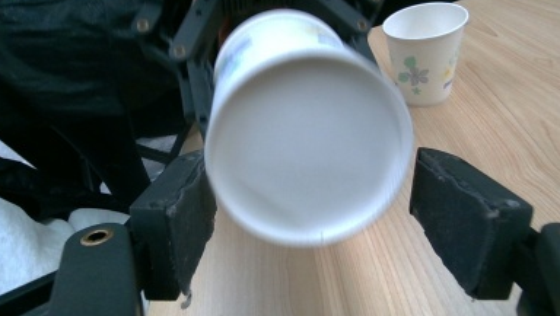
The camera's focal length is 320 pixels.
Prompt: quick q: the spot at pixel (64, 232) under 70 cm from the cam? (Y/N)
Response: Y.

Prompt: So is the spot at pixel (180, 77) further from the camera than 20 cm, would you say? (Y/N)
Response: N.

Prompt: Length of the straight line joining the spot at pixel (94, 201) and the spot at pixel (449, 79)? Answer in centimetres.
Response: 41.5 cm.

